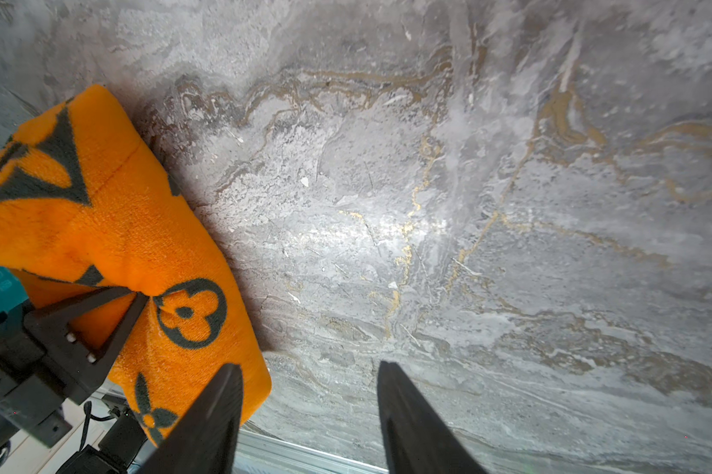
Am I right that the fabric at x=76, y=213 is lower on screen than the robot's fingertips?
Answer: No.
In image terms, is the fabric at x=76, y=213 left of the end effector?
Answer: Yes
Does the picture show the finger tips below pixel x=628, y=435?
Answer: No.
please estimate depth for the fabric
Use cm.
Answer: It's 16.5 cm away.
